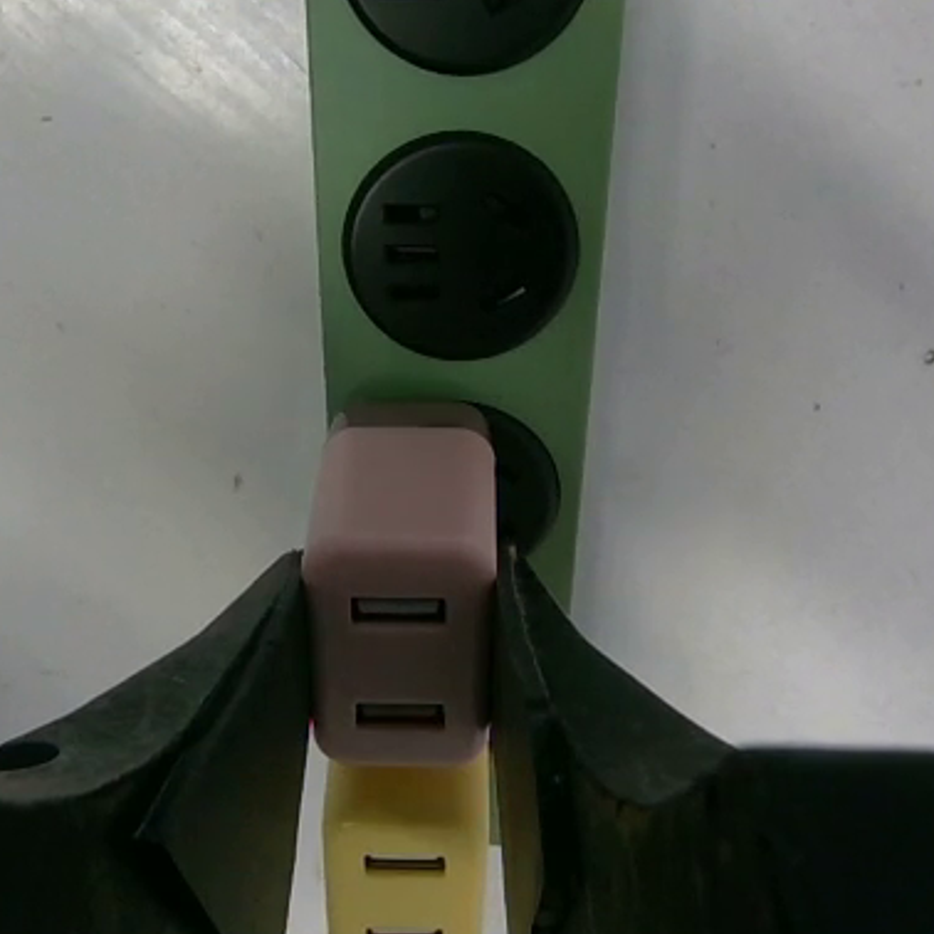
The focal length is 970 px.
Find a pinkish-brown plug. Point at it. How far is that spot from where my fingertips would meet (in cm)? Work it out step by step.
Where the fingertips would meet: at (401, 572), depth ≈ 14.9 cm
Pinkish-brown plug: at (401, 589), depth ≈ 12.8 cm
Forward = object depth − fingertip depth = 12.8 − 14.9 = -2.1 cm
Right of the fingertips ≈ 0.1 cm
Down from the fingertips ≈ 0.0 cm
Straight-line distance = √(forward² + right² + down²) = √((-2.1)² + 0.1² + 0.0²) = 2.1 cm
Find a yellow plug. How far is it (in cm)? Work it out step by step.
Position in the image: (406, 883)
Opposite edges: (323, 858), (484, 863)
Apparent span = √((484 − 323)² + (863 − 858)²) = 161 px
True span ≈ 2.5 cm
Depth = focal length × true span ÷ apparent span = 970 × 2.5 ÷ 161 = 15.1 cm
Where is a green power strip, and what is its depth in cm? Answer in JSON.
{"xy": [468, 109], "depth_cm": 14.0}
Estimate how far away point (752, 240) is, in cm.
17.7
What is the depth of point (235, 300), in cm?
18.8
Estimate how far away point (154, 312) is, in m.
0.191
